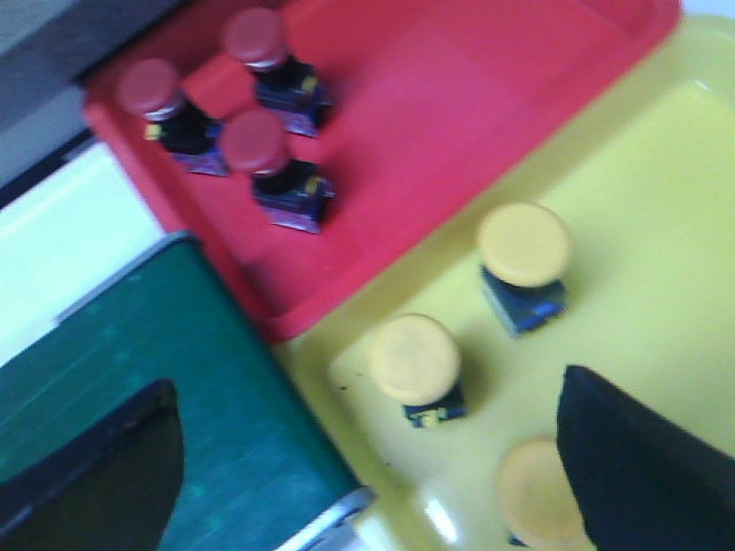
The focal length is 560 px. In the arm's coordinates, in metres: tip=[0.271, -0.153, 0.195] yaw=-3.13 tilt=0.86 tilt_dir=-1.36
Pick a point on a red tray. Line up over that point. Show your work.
Red tray: pixel (448, 88)
Where the gripper would land: (465, 497)
Error right in the image ≈ 0.015 m (measured in the arm's xy plane; from this camera angle, the point appears left of the landing spot)
Error up in the image ≈ 0.246 m
Image right, in the arm's axes = (cos(yaw), sin(yaw)) = (cos(-3.13), sin(-3.13)) = (-1.000, -0.012)
Image up, in the arm's axes = (-sin(yaw), cos(yaw)) = (0.012, -1.000)
Move = error right × image right + error up × image up = 0.015 × (-1.000, -0.012) + 0.246 × (0.012, -1.000) = (-0.012, -0.246) m
Goal = tip + move = (0.271, -0.153) + (-0.012, -0.246) = (0.259, -0.399) m
Distance to move = √((-0.012)² + (-0.246)²) = 0.246 m
Lined up before the move (within 0.02 m)? 0.246 ≥ 0.02, so no
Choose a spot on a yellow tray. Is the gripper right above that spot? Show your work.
Yellow tray: pixel (636, 175)
Where the gripper would land: (465, 497)
Error right in the image ≈ 0.113 m
Error up in the image ≈ 0.165 m
Image right, in the arm's axes = (cos(yaw), sin(yaw)) = (cos(-3.13), sin(-3.13)) = (-1.000, -0.012)
Image up, in the arm's axes = (-sin(yaw), cos(yaw)) = (0.012, -1.000)
Move = error right × image right + error up × image up = 0.113 × (-1.000, -0.012) + 0.165 × (0.012, -1.000) = (-0.111, -0.166) m
Goal = tip + move = (0.271, -0.153) + (-0.111, -0.166) = (0.160, -0.319) m
Distance to move = √((-0.111)² + (-0.166)²) = 0.200 m
Lined up (within 0.02 m)? 0.200 ≥ 0.02, so no
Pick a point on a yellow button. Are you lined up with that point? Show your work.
Yellow button: pixel (524, 241)
Where the gripper would land: (465, 497)
Error right in the image ≈ 0.042 m
Error up in the image ≈ 0.093 m
Image right, in the arm's axes = (cos(yaw), sin(yaw)) = (cos(-3.13), sin(-3.13)) = (-1.000, -0.012)
Image up, in the arm's axes = (-sin(yaw), cos(yaw)) = (0.012, -1.000)
Move = error right × image right + error up × image up = 0.042 × (-1.000, -0.012) + 0.093 × (0.012, -1.000) = (-0.041, -0.094) m
Goal = tip + move = (0.271, -0.153) + (-0.041, -0.094) = (0.230, -0.247) m
Distance to move = √((-0.041)² + (-0.094)²) = 0.103 m
Lined up (within 0.02 m)? 0.103 ≥ 0.02, so no
